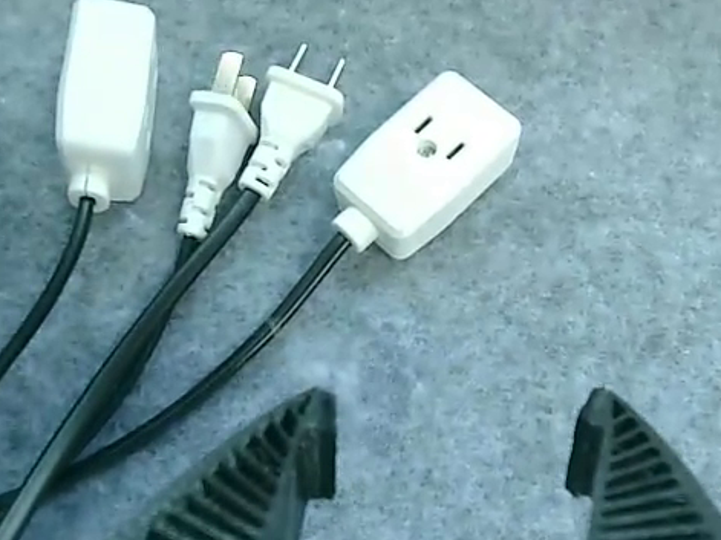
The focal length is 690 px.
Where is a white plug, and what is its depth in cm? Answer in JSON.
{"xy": [424, 165], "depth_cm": 18.0}
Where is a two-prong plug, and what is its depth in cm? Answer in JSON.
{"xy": [299, 109], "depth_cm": 19.7}
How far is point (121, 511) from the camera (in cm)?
16.1
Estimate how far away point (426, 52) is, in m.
0.22
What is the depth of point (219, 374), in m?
0.17
